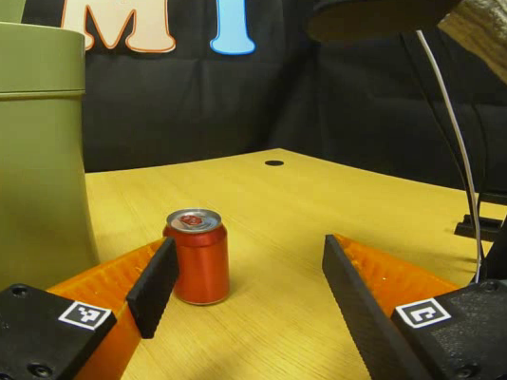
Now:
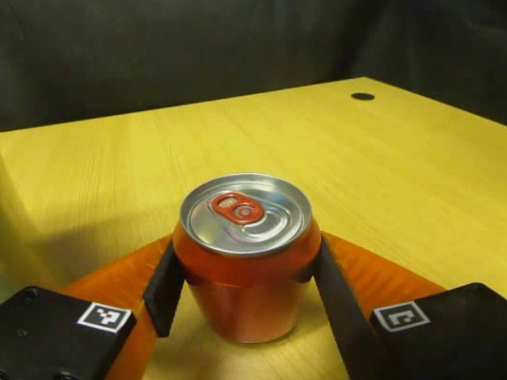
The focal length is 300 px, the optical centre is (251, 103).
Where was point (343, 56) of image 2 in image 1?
[259, 133]
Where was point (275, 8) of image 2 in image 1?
[204, 91]
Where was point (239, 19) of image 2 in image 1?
[175, 100]
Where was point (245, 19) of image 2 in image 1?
[180, 100]
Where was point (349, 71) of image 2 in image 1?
[264, 145]
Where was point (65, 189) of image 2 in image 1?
hidden
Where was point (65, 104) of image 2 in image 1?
hidden
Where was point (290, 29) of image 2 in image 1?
[215, 109]
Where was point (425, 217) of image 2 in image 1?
[311, 236]
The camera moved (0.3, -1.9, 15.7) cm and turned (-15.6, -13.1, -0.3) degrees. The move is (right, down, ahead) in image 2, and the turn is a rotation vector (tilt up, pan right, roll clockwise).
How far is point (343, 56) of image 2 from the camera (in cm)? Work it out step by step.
In image 1: (259, 133)
Lens distortion: too large to triangulate
Depth ≈ 77.6 cm
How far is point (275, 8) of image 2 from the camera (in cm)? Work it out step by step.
In image 1: (204, 91)
Lens distortion: too large to triangulate
Depth ≈ 66.5 cm
